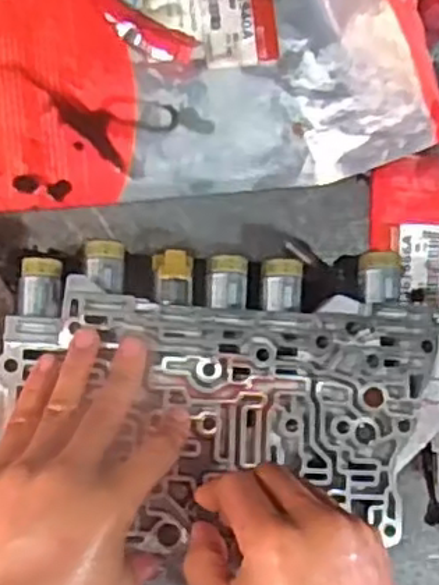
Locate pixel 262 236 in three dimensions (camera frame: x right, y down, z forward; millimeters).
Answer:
(28, -36, 560)

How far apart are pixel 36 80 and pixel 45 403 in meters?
0.26

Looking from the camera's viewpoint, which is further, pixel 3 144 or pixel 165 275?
pixel 3 144

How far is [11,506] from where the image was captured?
1.126 ft

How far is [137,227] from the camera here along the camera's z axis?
559 mm

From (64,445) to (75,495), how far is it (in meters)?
0.04

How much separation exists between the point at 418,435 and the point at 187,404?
138 mm

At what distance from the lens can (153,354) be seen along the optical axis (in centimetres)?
44.2

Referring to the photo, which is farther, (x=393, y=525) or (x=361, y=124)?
(x=361, y=124)

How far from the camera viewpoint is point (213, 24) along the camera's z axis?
0.59 metres

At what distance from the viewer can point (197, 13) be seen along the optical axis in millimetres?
593

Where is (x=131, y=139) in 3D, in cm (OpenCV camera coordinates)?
(-6.2, -10.3, 56.9)

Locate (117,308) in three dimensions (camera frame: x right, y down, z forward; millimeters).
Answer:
(-57, 10, 443)

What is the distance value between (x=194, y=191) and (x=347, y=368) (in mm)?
175

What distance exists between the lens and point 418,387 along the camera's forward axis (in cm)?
47.3

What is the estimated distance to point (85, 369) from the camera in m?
0.41

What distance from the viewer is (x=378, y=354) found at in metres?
0.47

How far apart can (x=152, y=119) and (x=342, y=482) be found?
28.4 cm

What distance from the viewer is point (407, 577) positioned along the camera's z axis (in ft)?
1.77

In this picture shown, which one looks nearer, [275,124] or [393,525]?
[393,525]

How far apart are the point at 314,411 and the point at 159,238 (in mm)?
177
